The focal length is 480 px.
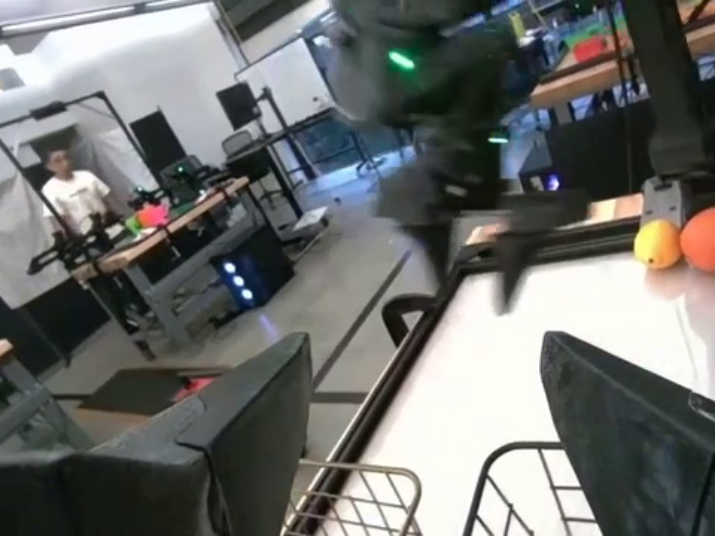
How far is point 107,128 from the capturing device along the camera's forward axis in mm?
3857

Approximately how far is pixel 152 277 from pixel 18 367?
3.224ft

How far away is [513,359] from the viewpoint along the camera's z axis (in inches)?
22.43

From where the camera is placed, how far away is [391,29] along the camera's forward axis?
0.305 m

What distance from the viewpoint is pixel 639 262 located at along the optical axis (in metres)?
0.609

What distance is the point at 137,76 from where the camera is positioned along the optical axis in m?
4.591

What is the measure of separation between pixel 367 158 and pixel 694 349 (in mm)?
4712

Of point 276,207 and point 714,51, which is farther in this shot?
point 276,207

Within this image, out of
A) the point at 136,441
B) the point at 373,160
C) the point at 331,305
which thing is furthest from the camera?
the point at 373,160

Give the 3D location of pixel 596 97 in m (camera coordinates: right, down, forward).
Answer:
(0.884, -0.630, 1.732)

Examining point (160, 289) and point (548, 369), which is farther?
point (160, 289)

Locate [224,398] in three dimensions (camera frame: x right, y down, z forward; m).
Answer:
(-0.020, 0.020, 0.074)

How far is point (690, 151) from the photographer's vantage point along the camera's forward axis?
54.9 centimetres

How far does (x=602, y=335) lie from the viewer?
530 millimetres

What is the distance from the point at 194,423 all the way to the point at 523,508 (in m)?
0.408

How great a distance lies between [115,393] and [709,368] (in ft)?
11.827

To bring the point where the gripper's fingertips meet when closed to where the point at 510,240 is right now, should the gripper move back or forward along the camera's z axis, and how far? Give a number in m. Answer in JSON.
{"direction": "forward", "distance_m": 0.251}

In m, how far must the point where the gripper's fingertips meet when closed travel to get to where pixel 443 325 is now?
0.611

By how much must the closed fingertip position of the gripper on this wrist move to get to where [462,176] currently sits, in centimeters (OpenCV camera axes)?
(6.0, -8.6, 23.4)

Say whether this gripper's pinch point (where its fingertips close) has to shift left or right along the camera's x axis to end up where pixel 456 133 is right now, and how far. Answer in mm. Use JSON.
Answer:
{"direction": "right", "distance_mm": 52}

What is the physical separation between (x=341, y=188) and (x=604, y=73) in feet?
12.346

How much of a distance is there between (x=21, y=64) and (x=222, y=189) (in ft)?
7.423

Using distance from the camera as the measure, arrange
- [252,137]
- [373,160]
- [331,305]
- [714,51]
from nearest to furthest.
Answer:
[714,51]
[331,305]
[252,137]
[373,160]

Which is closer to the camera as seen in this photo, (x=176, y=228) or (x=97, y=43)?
(x=176, y=228)

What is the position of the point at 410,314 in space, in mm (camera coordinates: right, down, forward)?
(84, 74, 756)

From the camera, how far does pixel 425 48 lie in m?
0.308

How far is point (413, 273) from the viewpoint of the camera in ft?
9.089
